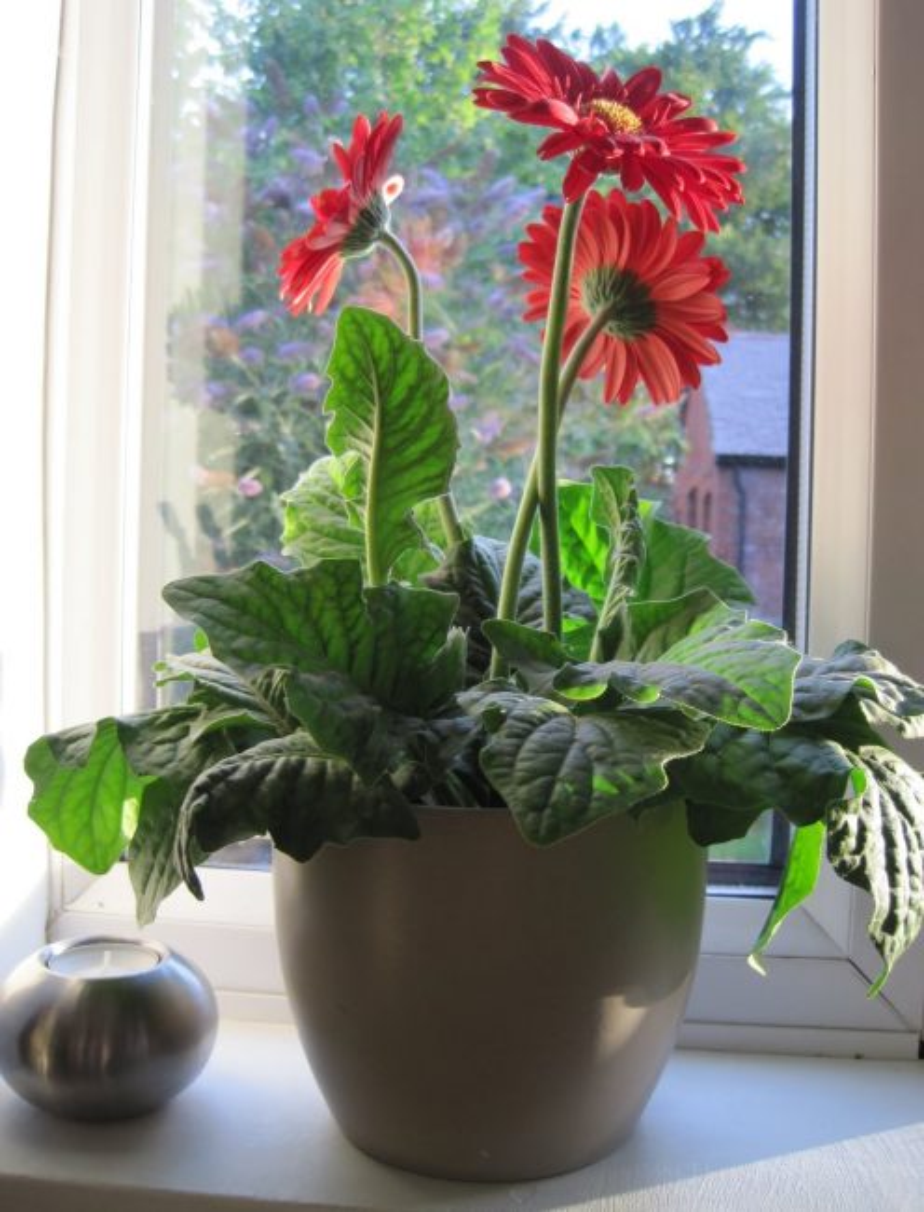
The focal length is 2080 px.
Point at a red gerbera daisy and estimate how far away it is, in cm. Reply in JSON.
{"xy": [615, 129], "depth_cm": 81.3}
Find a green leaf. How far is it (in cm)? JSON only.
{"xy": [328, 631], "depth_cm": 77.6}
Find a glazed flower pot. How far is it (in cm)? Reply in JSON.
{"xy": [490, 985], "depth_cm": 79.0}
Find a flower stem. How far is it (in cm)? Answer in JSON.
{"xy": [552, 418], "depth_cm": 83.2}
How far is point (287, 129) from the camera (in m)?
1.106
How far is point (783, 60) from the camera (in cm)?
106.8
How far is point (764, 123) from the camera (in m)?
1.068
